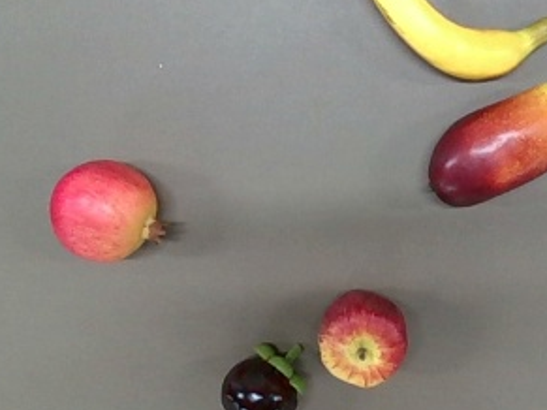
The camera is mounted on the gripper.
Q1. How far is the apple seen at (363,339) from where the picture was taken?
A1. About 54.6 centimetres.

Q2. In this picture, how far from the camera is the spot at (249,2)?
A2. Roughly 56.2 centimetres from the viewpoint.

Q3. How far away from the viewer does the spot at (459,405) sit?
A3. About 60.9 centimetres from the camera.

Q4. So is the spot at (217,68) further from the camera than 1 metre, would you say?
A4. no

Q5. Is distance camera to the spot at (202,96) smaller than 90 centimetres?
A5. yes

